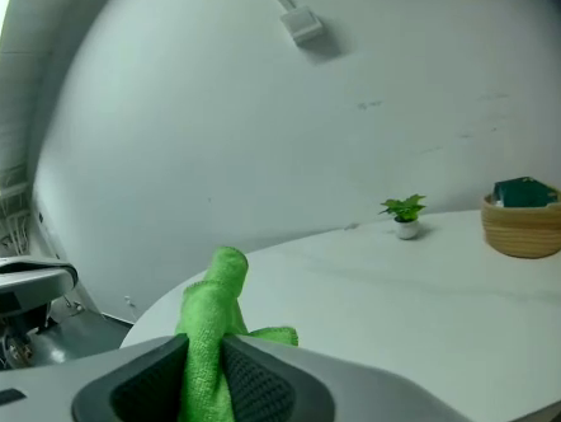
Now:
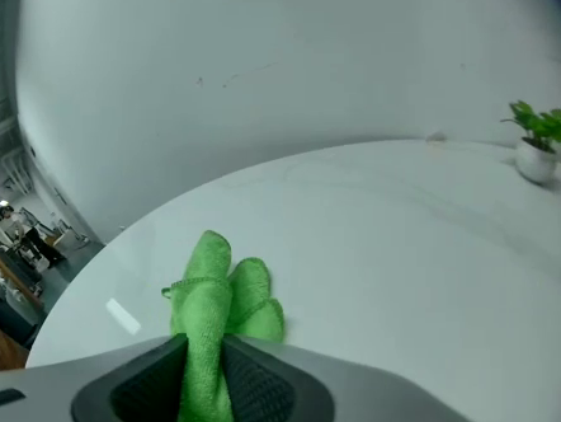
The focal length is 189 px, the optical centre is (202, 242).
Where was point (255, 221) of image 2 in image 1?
[246, 286]
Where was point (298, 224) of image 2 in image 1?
[266, 285]
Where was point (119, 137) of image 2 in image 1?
[140, 225]
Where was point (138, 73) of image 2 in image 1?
[164, 185]
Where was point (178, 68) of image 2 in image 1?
[193, 188]
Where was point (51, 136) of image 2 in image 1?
[67, 209]
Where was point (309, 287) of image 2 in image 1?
[270, 308]
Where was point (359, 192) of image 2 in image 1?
[295, 267]
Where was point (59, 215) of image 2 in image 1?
hidden
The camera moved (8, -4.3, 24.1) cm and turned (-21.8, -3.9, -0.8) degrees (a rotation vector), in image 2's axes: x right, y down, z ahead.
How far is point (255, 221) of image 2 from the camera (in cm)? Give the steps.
Match in image 1: (246, 286)
Lens distortion: small
Without the rotation = (246, 286) rotated by (21.8, 3.9, 0.8) degrees = (259, 214)
Shift in y = 214 - 221 = -7 px, too small to triangulate
Depth by eye ~ 23.3 cm
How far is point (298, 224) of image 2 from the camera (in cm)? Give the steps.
Match in image 1: (266, 285)
Lens distortion: too large to triangulate
Depth by eye ~ 19.5 cm
